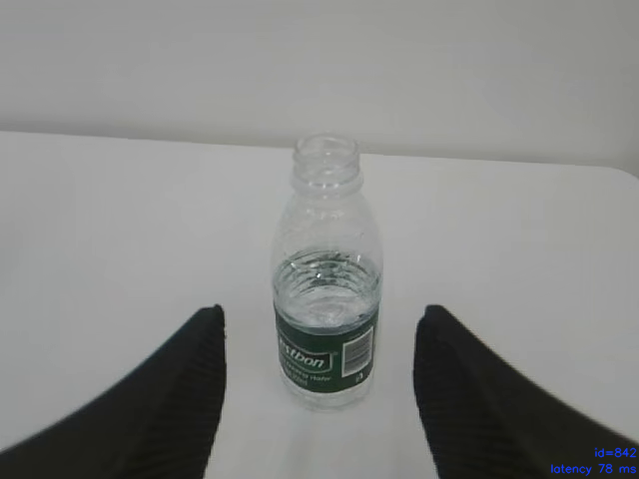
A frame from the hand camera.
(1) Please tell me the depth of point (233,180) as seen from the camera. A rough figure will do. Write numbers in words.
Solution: forty-eight centimetres
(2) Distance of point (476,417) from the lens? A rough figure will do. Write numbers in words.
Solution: eight centimetres
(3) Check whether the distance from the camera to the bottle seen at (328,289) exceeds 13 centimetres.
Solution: yep
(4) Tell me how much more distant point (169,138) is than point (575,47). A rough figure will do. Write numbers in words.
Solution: thirteen centimetres
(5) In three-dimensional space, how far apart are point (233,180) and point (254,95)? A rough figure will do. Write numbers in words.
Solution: nine centimetres
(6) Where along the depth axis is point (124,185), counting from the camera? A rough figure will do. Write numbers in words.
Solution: forty-eight centimetres
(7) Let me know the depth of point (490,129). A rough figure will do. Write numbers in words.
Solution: fifty centimetres
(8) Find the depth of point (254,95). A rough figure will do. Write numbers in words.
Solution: fifty centimetres
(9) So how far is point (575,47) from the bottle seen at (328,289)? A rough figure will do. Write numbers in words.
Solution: thirty-five centimetres
